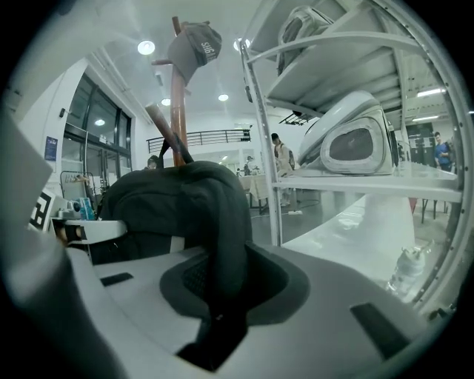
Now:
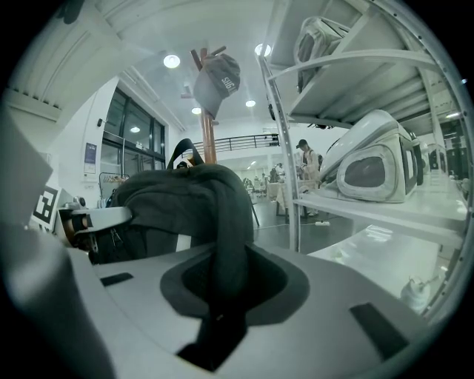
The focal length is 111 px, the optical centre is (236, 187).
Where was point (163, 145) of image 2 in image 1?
[128, 139]
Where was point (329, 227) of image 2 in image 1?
[301, 216]
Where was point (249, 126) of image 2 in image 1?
[221, 121]
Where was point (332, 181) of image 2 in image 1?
[314, 160]
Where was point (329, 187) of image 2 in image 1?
[311, 167]
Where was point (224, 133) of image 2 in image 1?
[194, 127]
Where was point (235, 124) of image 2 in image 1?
[206, 118]
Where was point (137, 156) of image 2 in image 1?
[101, 152]
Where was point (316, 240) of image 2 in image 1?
[291, 229]
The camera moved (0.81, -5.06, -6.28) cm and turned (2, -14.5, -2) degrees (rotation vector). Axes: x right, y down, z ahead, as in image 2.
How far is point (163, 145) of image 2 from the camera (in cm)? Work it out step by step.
Match in image 1: (128, 139)
Lens distortion: too large to triangulate
Depth: about 473.6 cm
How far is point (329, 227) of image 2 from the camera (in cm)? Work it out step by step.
Match in image 1: (301, 216)
Lens distortion: too large to triangulate
Depth: about 141.5 cm
